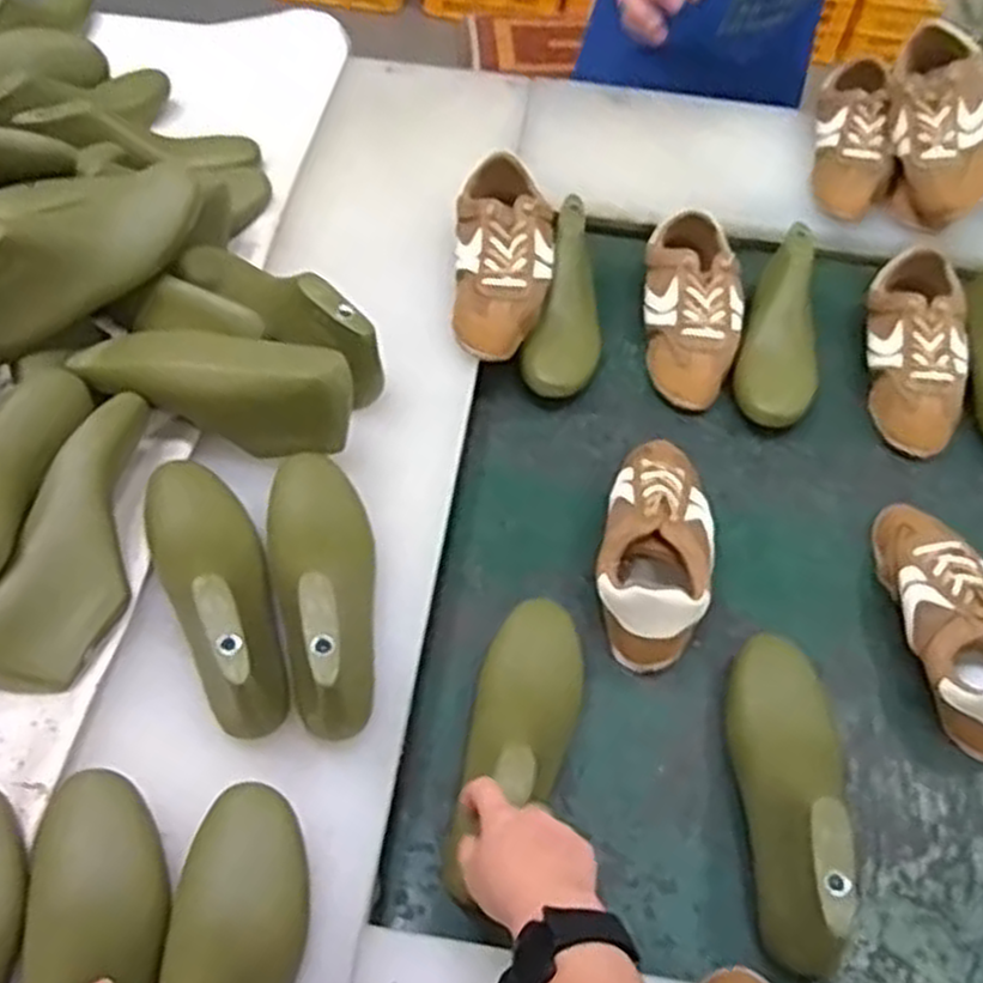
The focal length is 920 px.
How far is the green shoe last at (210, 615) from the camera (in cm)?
69.6
